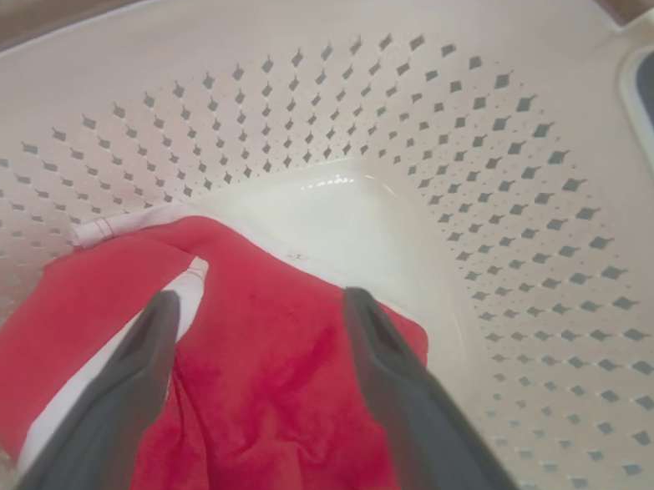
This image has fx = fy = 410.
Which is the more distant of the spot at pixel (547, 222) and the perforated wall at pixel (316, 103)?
perforated wall at pixel (316, 103)
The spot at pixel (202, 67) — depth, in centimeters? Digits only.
17.6
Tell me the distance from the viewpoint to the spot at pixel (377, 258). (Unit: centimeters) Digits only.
26.9
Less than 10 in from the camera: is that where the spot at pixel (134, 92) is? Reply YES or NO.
YES
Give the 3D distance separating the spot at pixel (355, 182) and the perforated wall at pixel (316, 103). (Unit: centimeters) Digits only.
6.5
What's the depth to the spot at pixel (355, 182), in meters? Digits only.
0.273
